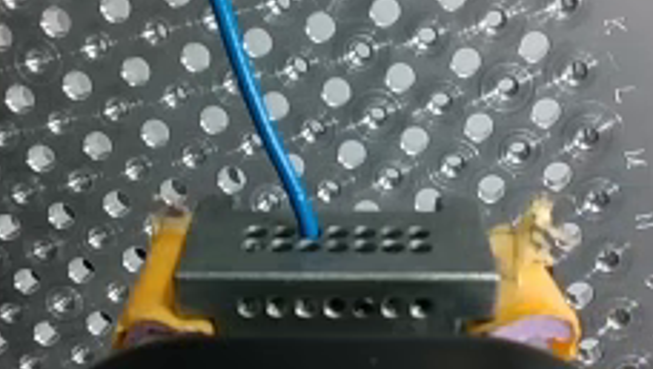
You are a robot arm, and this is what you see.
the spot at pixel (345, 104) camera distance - 26 cm
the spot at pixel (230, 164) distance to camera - 27 cm
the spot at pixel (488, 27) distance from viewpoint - 25 cm
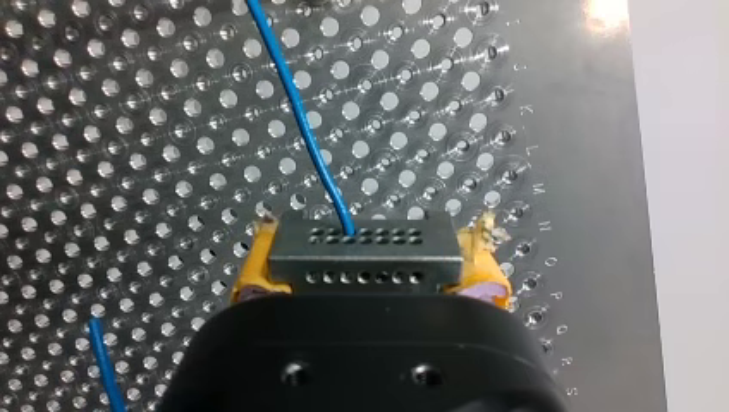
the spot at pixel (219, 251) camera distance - 29 cm
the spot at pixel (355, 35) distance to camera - 25 cm
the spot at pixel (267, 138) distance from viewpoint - 27 cm
